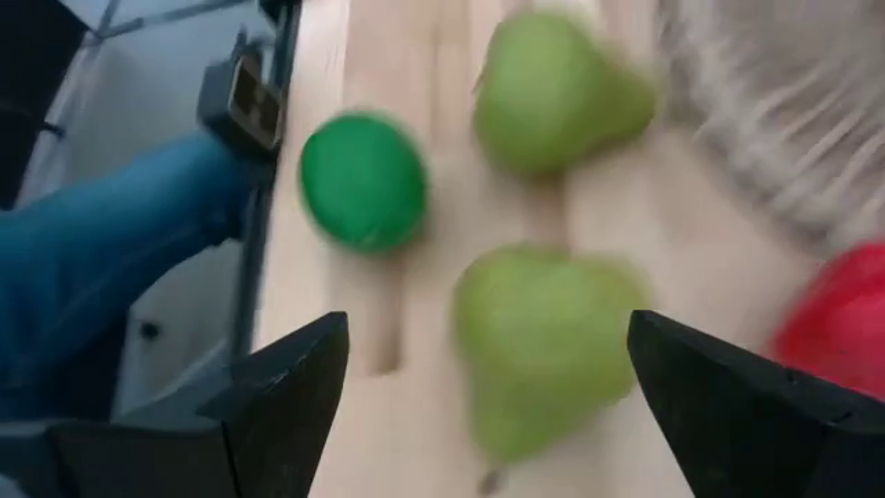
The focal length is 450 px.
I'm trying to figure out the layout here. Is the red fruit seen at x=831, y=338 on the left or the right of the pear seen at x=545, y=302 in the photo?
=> right
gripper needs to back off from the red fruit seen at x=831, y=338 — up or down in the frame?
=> up
